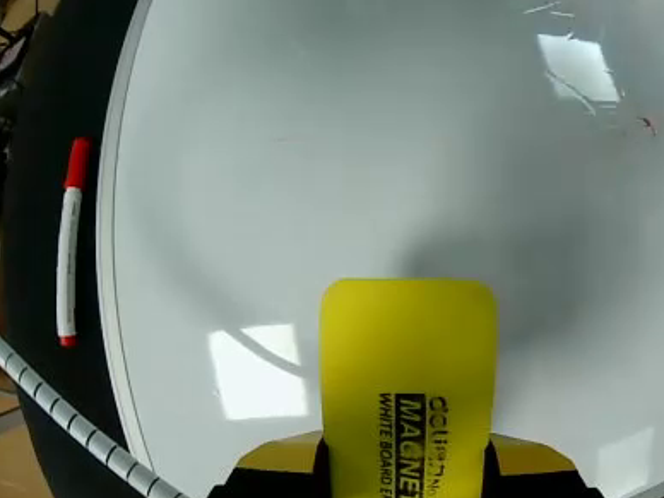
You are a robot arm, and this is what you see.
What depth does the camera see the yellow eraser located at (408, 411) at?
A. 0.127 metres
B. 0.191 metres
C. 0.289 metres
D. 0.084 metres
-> D. 0.084 metres
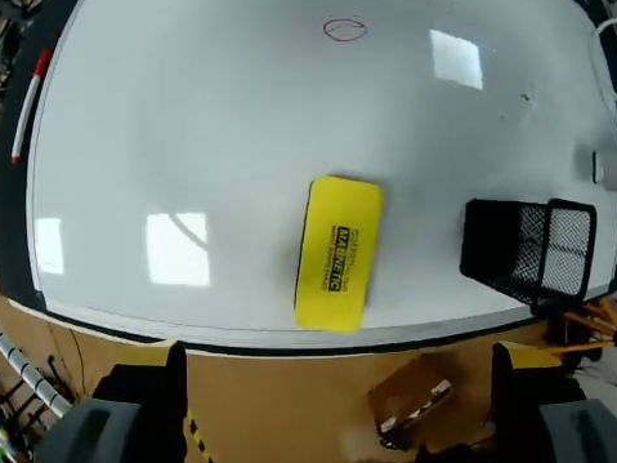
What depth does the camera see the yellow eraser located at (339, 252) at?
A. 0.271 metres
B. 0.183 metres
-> B. 0.183 metres
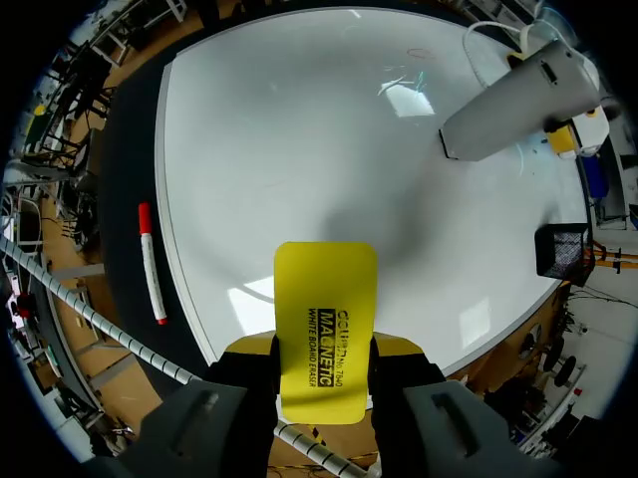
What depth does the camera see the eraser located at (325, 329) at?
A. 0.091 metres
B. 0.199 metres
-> A. 0.091 metres
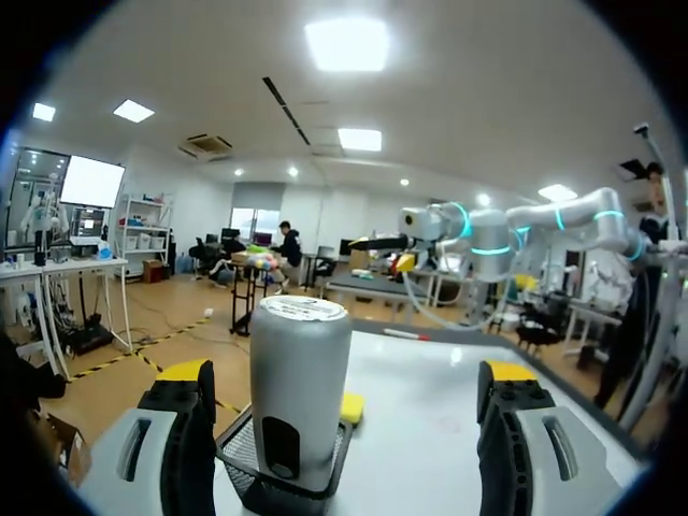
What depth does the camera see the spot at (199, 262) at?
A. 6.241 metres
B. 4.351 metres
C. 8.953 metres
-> B. 4.351 metres
